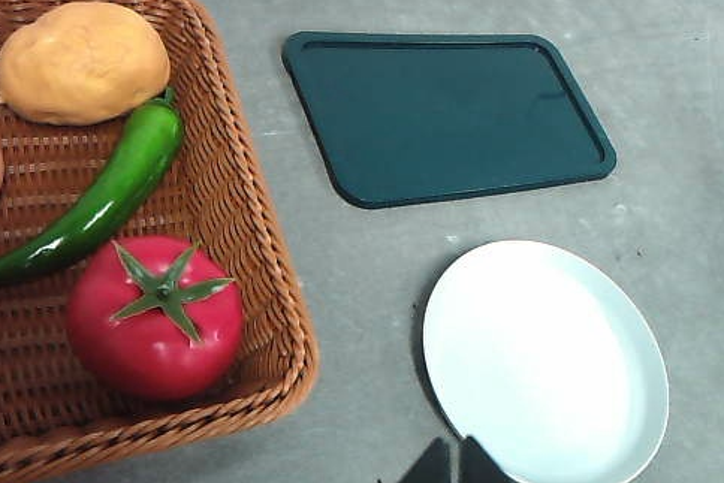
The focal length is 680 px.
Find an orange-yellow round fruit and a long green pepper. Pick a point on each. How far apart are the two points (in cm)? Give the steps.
Orange-yellow round fruit: pixel (83, 63), depth ≈ 37.6 cm
Long green pepper: pixel (100, 204), depth ≈ 37.3 cm
Gap across the image ≈ 7.9 cm
Depth gap = 37.6 - 37.3 = 0.3 cm
Straight-line distance = sqrt(gap across the image^2 + depth gap^2) = sqrt(7.9^2 + 0.3^2) = 7.9 cm
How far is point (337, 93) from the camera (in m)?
0.53
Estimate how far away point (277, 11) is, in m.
0.55
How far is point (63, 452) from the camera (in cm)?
28.8
